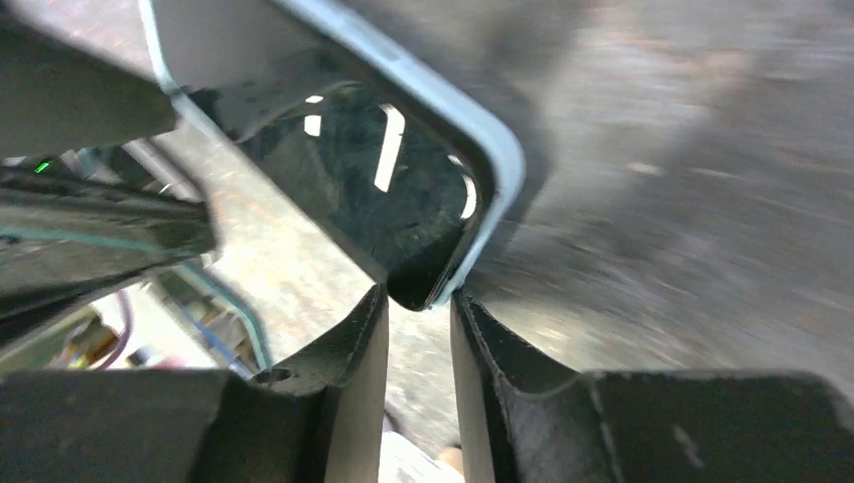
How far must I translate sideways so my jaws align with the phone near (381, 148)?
Left: 11 millimeters
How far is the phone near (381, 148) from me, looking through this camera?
130 millimeters
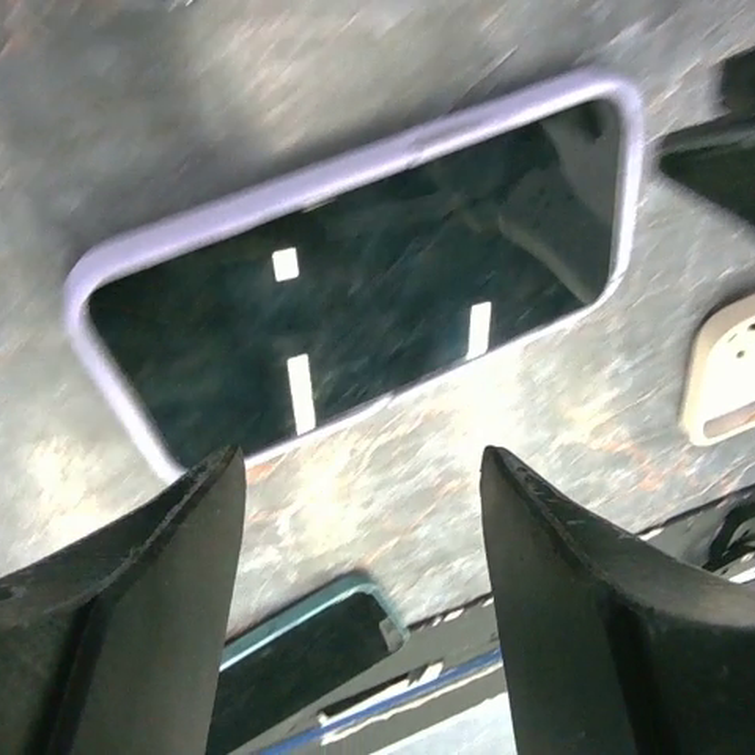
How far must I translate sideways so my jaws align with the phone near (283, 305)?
Left: 19 millimeters
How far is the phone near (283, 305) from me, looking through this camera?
168 millimeters
